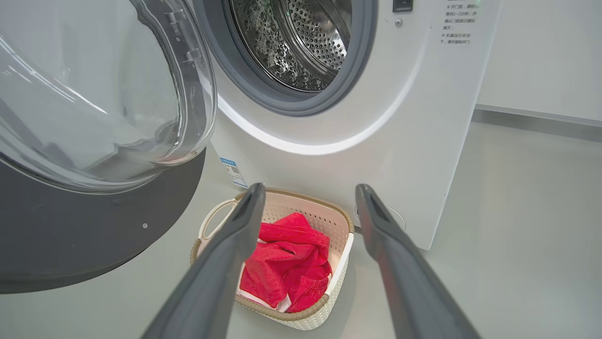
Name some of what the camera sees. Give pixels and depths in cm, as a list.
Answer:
- basket (305,319): 31.9 cm

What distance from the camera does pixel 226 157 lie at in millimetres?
659

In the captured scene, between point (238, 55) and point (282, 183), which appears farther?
point (282, 183)

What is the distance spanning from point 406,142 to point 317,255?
281 millimetres

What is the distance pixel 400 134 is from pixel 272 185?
0.37 metres

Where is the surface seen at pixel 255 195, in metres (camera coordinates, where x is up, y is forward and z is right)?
(-0.011, 0.093, -0.018)

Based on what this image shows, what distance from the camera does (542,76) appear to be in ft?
2.07

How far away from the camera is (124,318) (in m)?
0.50

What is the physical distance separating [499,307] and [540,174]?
0.43 m

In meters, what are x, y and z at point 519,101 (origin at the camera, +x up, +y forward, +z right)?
(0.213, 0.696, 0.691)

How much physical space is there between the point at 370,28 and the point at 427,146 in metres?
0.17

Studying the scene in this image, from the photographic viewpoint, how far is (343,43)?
645 millimetres

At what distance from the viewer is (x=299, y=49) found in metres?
0.70

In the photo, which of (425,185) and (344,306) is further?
(344,306)

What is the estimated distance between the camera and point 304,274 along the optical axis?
44.0cm

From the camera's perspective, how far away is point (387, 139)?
0.35 metres

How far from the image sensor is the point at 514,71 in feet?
2.17
